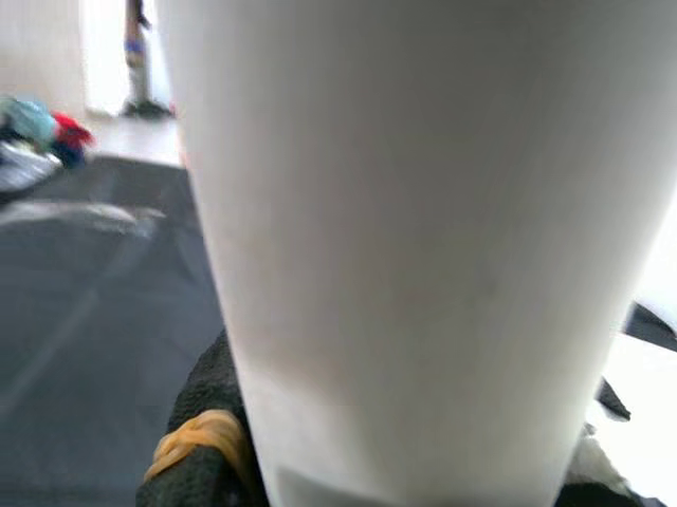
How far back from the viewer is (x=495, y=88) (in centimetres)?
4.3

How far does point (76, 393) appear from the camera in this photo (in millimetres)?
308

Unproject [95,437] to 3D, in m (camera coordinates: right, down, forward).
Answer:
(-0.162, 0.125, 0.282)

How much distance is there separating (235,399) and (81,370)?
0.320 m

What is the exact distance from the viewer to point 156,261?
1.559 feet

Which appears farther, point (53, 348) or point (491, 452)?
point (53, 348)

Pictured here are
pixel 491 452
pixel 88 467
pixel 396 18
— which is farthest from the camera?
pixel 88 467

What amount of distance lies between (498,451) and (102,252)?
49.3cm

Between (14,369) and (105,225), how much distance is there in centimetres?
24.0

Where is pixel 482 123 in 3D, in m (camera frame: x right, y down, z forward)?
(0.015, -0.013, 0.044)

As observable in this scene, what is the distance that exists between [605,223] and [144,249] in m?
0.511

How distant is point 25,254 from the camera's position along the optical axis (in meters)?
0.434

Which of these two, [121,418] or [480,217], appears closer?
[480,217]

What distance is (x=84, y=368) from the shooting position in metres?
0.328

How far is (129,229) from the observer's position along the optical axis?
1.718 feet

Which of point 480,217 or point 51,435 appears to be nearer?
point 480,217

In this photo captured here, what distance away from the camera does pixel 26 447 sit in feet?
0.876

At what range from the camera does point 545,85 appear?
0.043 metres

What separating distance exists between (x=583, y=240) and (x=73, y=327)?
1.338 feet

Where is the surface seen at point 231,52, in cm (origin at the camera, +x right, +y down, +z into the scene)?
(-1.1, -2.1, 4.5)

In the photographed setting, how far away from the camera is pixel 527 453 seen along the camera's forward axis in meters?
0.064

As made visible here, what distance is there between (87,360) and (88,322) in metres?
0.047

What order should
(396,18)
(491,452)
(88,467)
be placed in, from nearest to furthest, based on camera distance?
1. (396,18)
2. (491,452)
3. (88,467)
